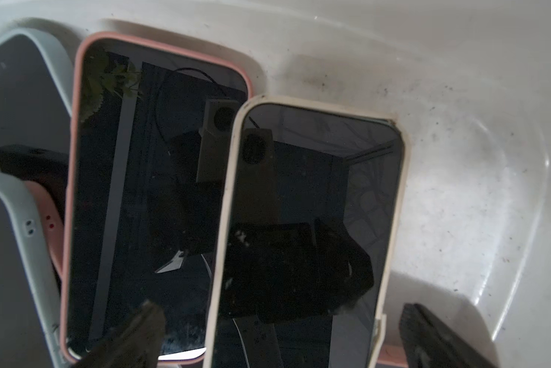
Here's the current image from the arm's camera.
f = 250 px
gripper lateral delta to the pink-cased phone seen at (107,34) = Left 7 cm
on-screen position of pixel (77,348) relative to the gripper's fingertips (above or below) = Below
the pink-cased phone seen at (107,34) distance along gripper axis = 5 cm
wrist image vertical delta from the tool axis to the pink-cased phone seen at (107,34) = Up 9 cm
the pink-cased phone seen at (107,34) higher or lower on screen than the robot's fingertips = Higher
